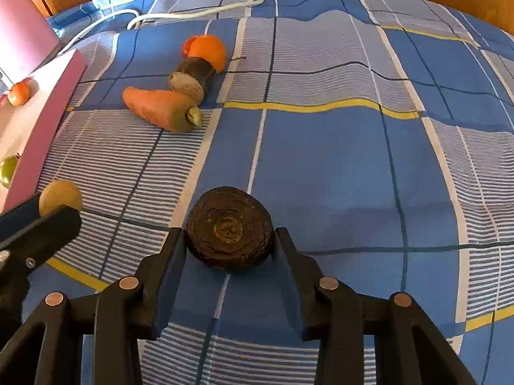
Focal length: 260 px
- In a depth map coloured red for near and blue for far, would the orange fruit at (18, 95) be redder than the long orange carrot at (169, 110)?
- no
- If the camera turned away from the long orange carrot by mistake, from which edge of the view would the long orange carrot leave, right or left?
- left
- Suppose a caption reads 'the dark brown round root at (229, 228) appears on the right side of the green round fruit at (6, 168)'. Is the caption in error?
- no
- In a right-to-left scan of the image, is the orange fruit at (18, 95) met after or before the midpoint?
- after
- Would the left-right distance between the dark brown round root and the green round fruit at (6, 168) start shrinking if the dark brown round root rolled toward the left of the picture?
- yes
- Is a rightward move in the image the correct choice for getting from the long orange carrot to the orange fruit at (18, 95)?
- no
